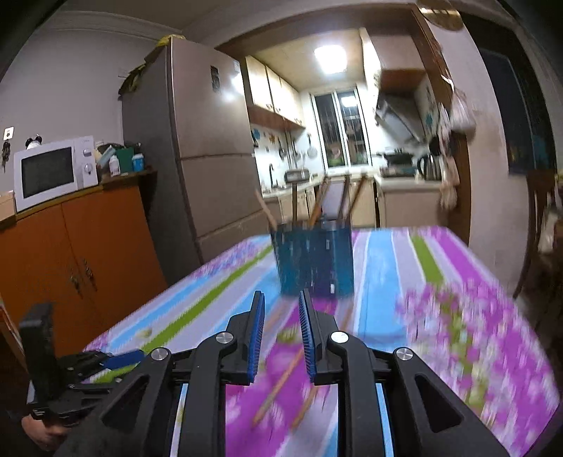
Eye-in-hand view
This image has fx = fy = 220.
which direction does the blue utensil holder at (315, 259) need to be dragged to reach the tall refrigerator, right or left?

left

To land on the blue utensil holder at (315, 259), should the tall refrigerator move up or down on screen?

down

From this view, does the blue utensil holder at (315, 259) appear narrower than 0.08 m? (yes/no)

no

If the gripper picked up the blue utensil holder at (315, 259), would it bring it closer to the camera or farther from the camera to place it at the tall refrigerator?

farther

